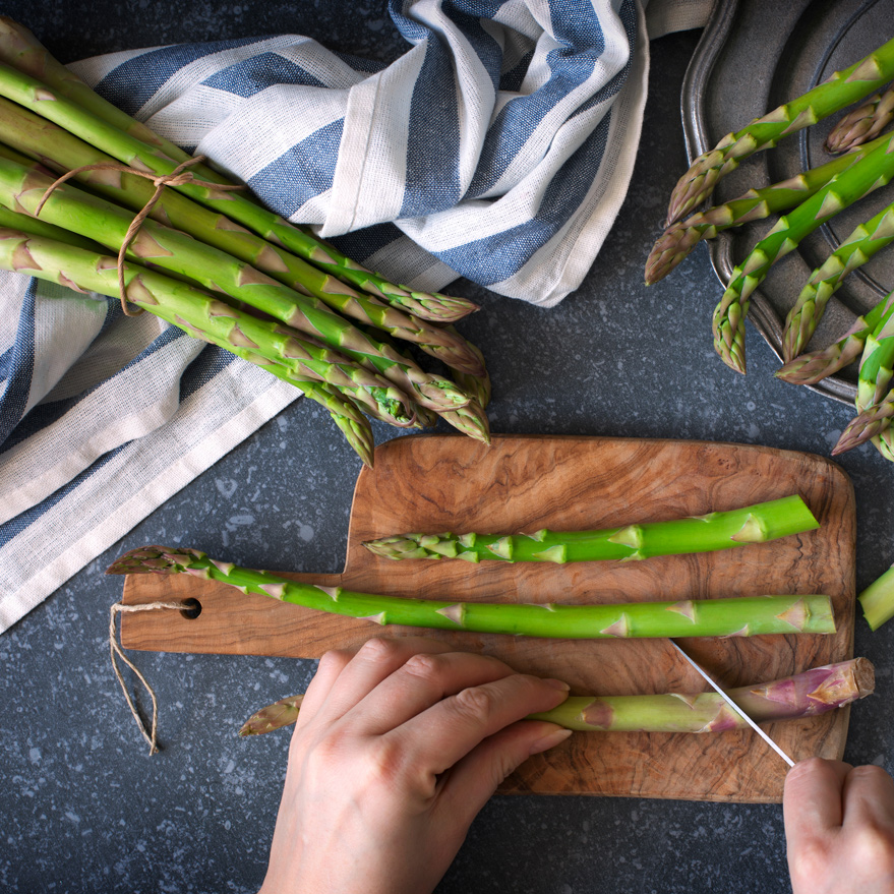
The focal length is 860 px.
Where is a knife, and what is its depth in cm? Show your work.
Pixel: (733, 705)
Edge pixels: (669, 639), (793, 765)
Size in pixels = √((793 − 669)² + (765 − 639)²) = 177 px
Physical size ≈ 5.8 cm
Distance = focal length × physical size ÷ size in pixels = 860 × 5.8 ÷ 177 = 28.2 cm
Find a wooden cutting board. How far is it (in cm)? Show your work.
Pixel: (591, 667)
Edge pixels: (139, 545), (847, 612)
Size in pixels = √((847 − 139)² + (612 − 545)²) = 711 px
Physical size ≈ 24.7 cm
Distance = focal length × physical size ÷ size in pixels = 860 × 24.7 ÷ 711 = 29.9 cm
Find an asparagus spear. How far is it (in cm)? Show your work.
Pixel: (508, 614)
Edge pixels: (108, 571), (835, 630)
Size in pixels = √((835 − 108)² + (630 − 571)²) = 729 px
Physical size ≈ 24.7 cm
Distance = focal length × physical size ÷ size in pixels = 860 × 24.7 ÷ 729 = 29.1 cm
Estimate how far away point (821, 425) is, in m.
0.303
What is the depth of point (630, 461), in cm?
29.7
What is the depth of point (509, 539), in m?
0.290
